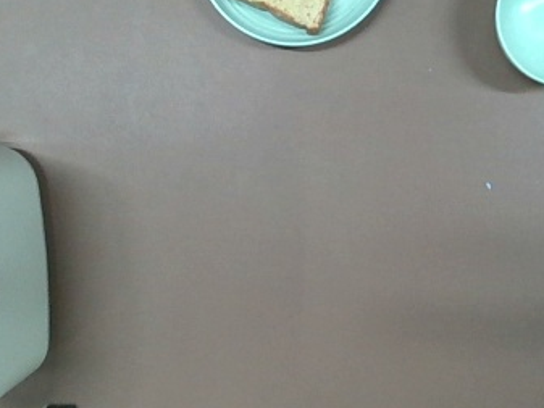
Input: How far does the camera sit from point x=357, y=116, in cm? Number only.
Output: 64.1
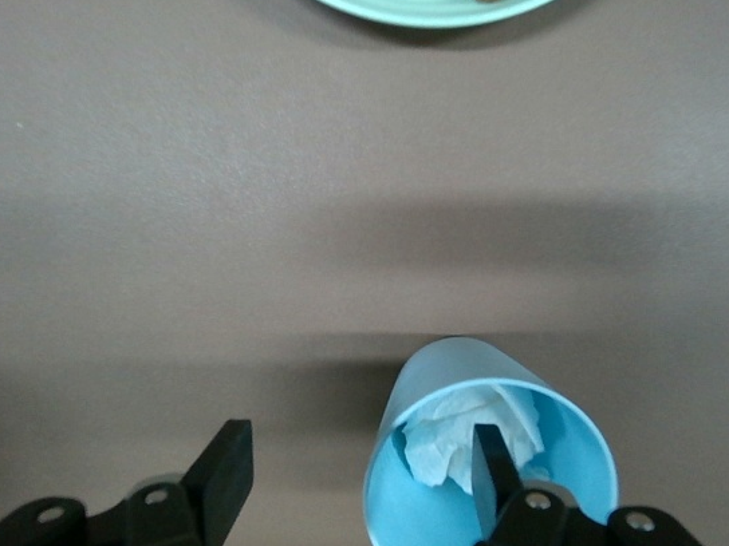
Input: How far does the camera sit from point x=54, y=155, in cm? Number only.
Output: 22.5
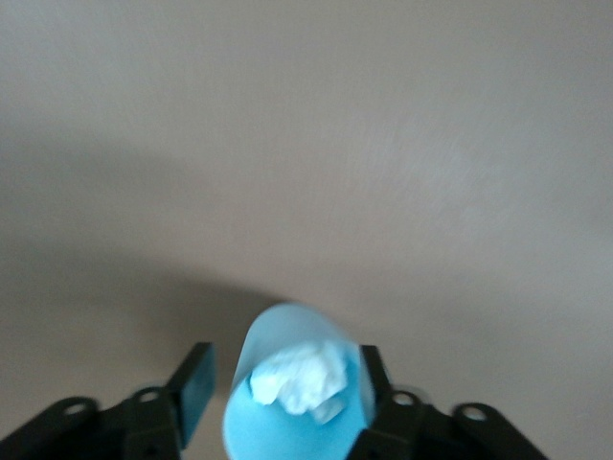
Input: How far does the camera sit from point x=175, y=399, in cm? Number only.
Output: 12.1
